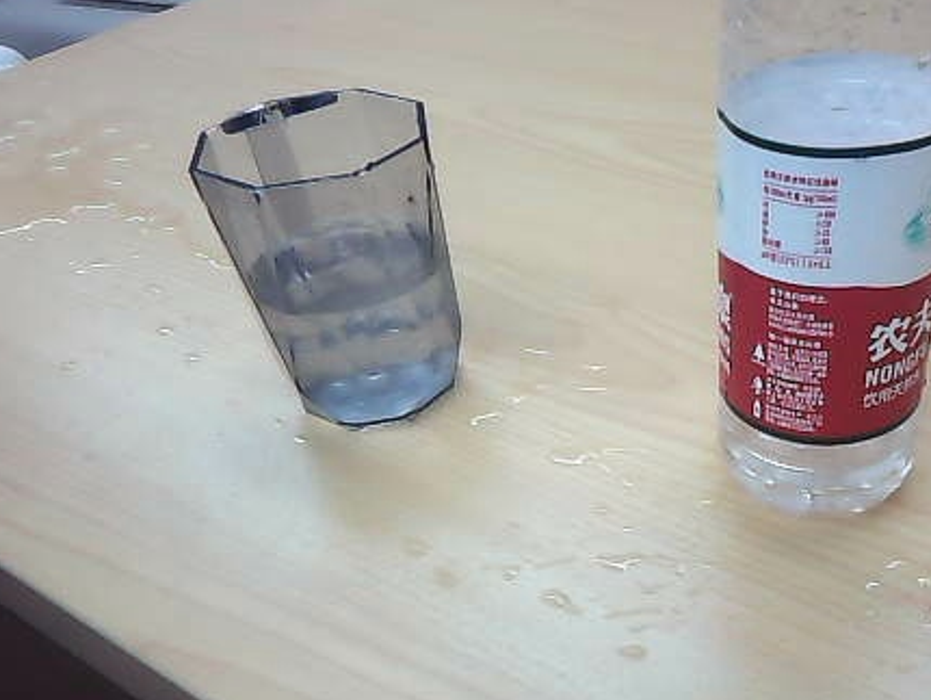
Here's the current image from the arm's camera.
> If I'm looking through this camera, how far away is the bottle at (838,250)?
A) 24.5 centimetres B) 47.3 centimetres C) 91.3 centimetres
A) 24.5 centimetres
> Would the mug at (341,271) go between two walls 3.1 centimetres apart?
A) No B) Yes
A) No
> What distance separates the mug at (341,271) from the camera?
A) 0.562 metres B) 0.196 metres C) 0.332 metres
C) 0.332 metres
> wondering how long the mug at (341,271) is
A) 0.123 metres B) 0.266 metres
A) 0.123 metres
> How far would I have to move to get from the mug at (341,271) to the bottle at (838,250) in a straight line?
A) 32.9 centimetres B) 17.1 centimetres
B) 17.1 centimetres
